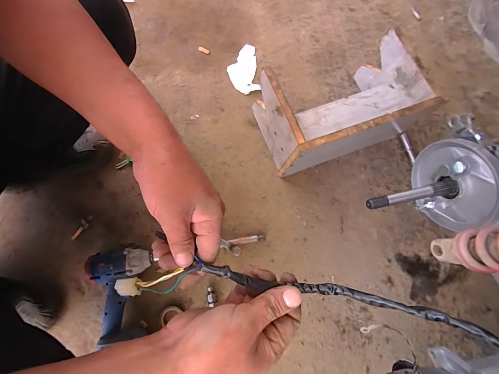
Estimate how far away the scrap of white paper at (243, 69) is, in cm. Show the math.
Opposite edges: (241, 48), (247, 95)
Actual size ≈ 12.3 cm
Size in pixels = √((247 - 241)² + (95 - 48)²) = 47 px
Focal length ≈ 260 px
Distance from the camera = focal length × actual size / size in pixels = 260 × 12.3 / 47 = 68.0 cm
